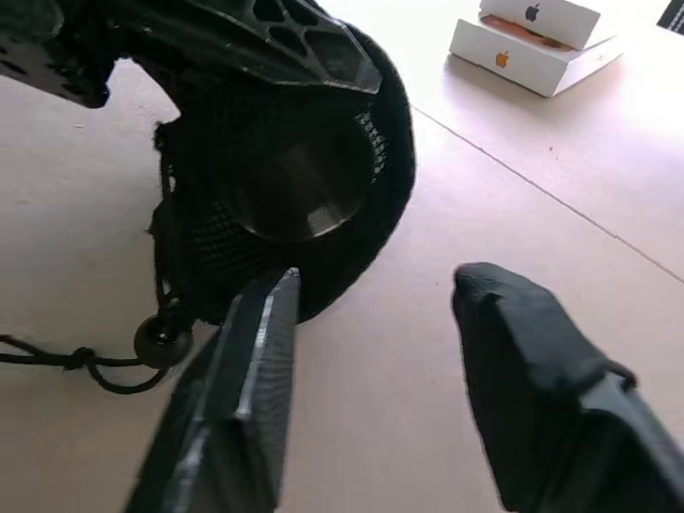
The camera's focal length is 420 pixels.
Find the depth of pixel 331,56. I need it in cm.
10.1 centimeters.
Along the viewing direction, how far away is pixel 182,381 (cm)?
6.4 centimeters.
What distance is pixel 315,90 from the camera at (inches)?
Its depth is about 3.9 inches.
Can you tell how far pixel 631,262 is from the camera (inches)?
Around 8.4 inches.
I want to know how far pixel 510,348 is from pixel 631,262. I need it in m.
My estimate is 0.191 meters.
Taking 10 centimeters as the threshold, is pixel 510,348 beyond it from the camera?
no
